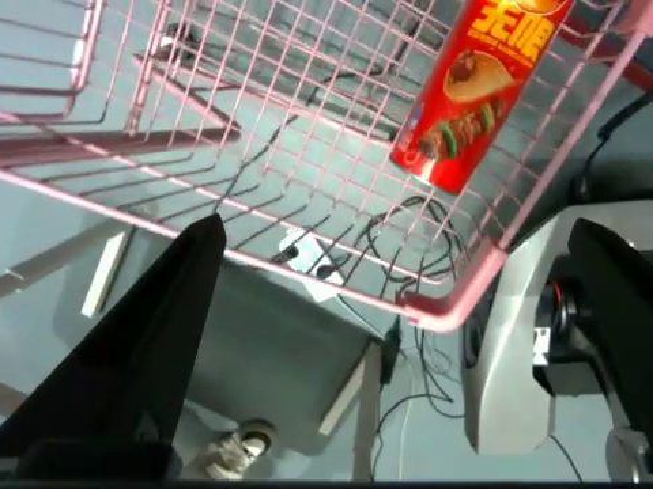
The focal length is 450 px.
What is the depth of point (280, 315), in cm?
121.8
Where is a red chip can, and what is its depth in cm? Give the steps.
Position in the image: (498, 41)
Endpoints: (440, 57), (516, 101)
Span in the image = sqrt((516 - 440)^2 + (101 - 57)^2) = 88 px
Actual span: about 6.5 cm
Depth = focal length * actual span / span in the image = 450 * 6.5 / 88 = 33.2 cm
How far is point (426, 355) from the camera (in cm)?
123.0
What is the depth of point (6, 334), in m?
1.33
